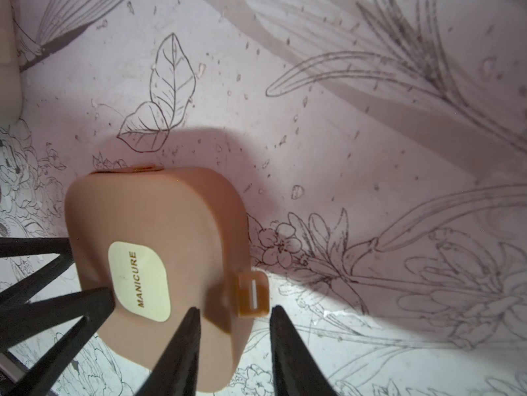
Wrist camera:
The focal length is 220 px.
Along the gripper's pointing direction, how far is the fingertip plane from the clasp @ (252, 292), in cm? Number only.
0.5
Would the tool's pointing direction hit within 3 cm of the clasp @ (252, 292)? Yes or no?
yes
